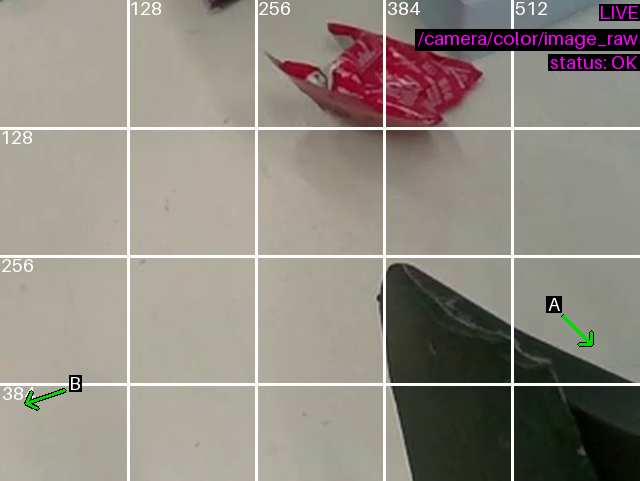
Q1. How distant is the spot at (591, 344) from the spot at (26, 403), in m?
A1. 0.258

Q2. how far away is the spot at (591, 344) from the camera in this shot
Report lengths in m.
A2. 0.348

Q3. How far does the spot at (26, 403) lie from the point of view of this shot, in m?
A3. 0.360

